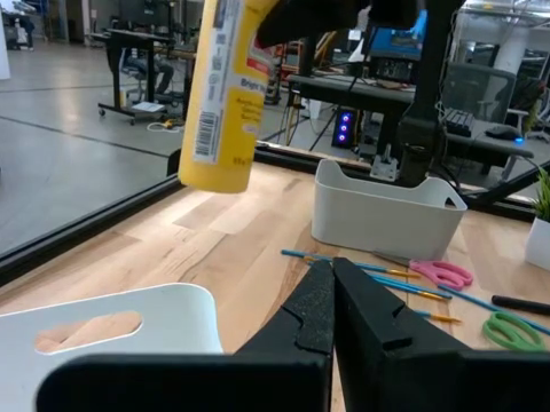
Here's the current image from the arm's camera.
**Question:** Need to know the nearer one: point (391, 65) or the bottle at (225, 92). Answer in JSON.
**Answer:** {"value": "bottle at (225, 92)"}

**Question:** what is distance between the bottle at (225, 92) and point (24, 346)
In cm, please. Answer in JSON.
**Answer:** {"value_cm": 19.2}

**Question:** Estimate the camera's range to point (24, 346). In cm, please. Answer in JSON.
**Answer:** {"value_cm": 22.2}

